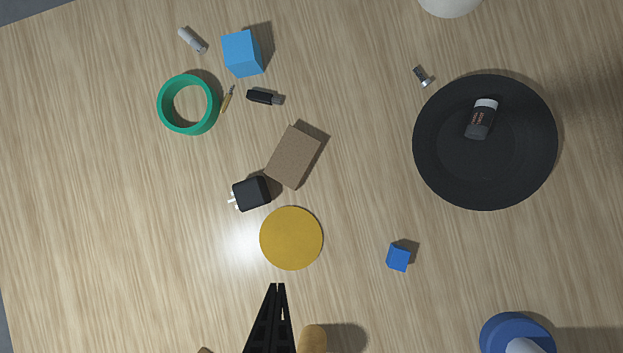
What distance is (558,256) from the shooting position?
0.342m

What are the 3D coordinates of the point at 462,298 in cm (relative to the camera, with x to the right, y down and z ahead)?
(22.2, 17.9, 35.5)

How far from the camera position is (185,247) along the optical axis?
0.398m

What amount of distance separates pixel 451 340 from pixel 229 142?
452 mm

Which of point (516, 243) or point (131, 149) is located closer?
point (516, 243)

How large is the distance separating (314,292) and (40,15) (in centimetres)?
67.3

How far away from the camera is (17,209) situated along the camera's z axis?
0.430m

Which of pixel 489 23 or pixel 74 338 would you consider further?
pixel 74 338

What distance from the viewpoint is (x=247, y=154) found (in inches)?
15.30

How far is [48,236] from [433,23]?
727 mm

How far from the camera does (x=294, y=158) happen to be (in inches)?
14.07

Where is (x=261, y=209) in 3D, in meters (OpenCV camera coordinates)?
(-0.079, 0.053, 0.386)

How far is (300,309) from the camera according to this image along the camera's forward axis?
1.243ft

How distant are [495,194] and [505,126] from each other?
0.324 ft

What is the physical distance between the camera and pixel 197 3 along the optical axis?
0.398 m

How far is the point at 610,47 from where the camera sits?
0.337 metres
